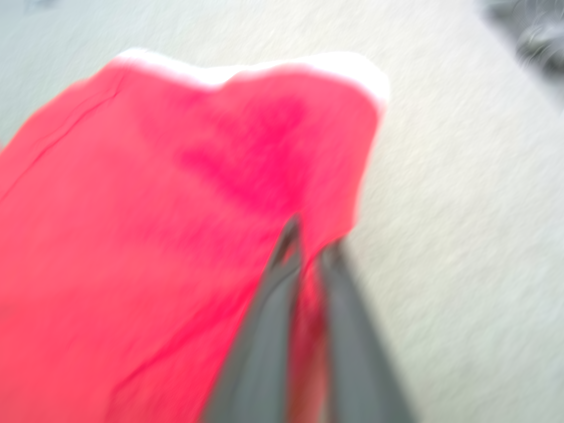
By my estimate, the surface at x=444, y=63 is 0.172 meters from the camera.
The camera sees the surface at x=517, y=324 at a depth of 0.114 meters.
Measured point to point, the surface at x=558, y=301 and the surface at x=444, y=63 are 0.151 meters apart.
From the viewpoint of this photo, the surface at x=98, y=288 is 0.127 meters away.
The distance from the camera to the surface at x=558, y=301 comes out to 0.115 meters.
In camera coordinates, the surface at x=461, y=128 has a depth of 0.153 meters.
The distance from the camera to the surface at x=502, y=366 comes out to 0.110 meters.
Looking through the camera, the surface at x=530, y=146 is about 0.146 meters away.
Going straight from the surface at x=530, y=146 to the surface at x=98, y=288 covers 0.230 meters.
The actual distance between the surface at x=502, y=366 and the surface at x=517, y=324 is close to 0.020 meters.
